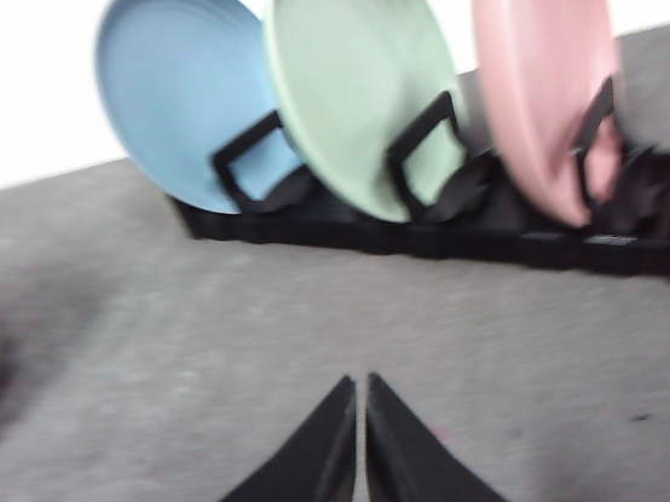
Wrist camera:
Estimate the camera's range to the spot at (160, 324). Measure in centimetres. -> 40.2
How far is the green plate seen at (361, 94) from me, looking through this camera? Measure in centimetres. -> 39.2
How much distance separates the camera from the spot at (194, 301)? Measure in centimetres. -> 41.6
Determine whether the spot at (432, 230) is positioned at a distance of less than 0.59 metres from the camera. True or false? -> true
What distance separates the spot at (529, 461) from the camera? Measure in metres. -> 0.227
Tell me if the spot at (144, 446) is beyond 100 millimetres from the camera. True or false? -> true
